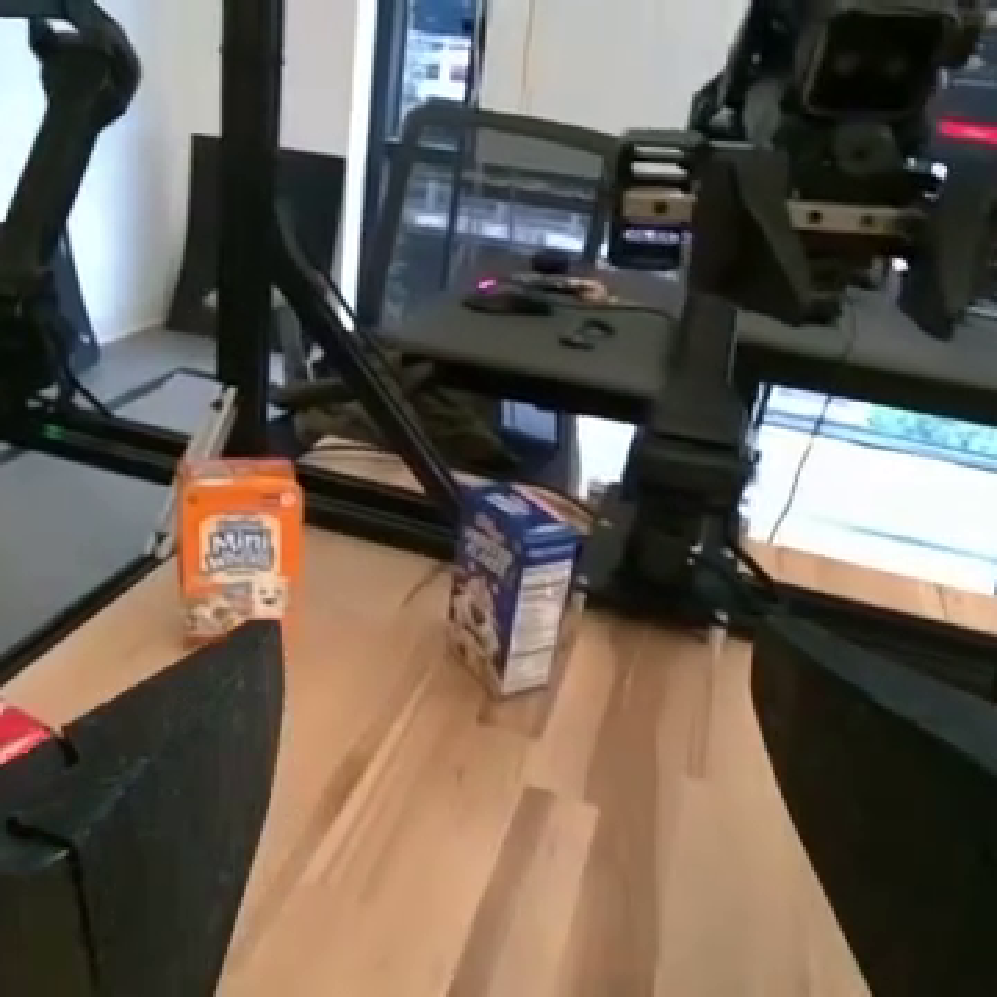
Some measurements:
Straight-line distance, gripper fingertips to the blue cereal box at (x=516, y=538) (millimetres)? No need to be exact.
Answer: 440
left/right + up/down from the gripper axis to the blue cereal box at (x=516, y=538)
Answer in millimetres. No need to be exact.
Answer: right 32; down 159
